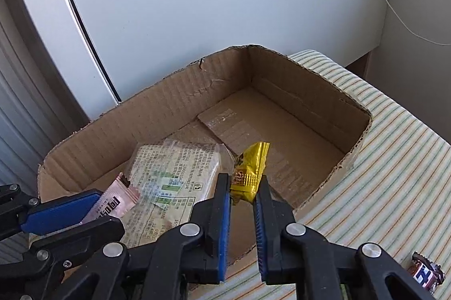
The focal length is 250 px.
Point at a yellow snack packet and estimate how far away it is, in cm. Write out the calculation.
Position in the image: (249, 165)
Edge pixels: (234, 169), (261, 175)
Size in pixels = √((261 - 234)² + (175 - 169)²) = 28 px
Real size ≈ 1.3 cm
Distance from the camera = focal length · real size / size in pixels = 250 · 1.3 / 28 = 11.6 cm
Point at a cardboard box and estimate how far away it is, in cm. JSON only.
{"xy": [240, 96], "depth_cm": 28.5}
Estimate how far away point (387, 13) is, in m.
0.496
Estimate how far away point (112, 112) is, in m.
0.211
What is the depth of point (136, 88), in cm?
26.5
